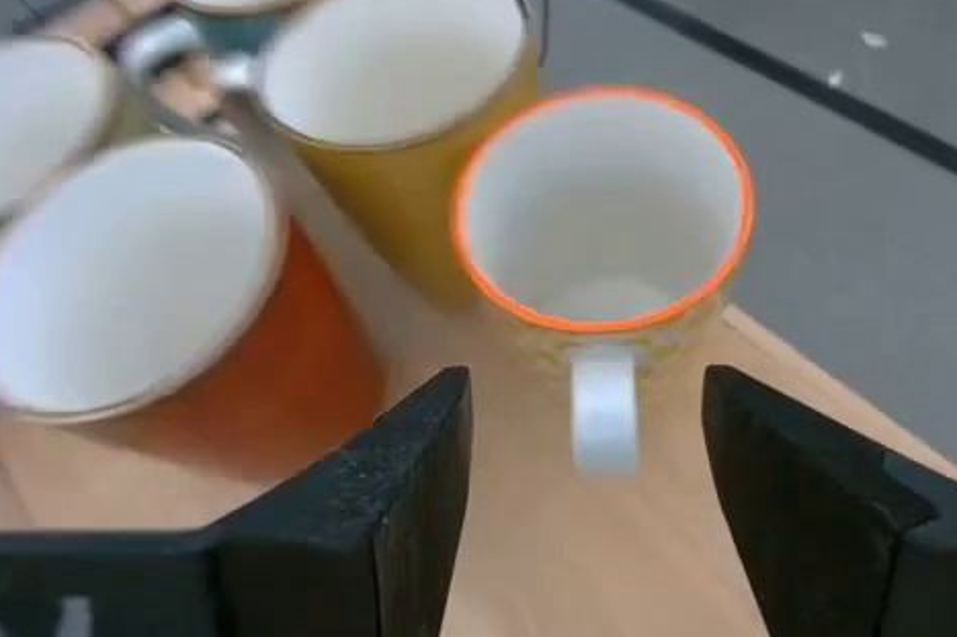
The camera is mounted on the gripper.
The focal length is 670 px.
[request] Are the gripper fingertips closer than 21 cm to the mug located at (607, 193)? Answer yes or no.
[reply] Yes
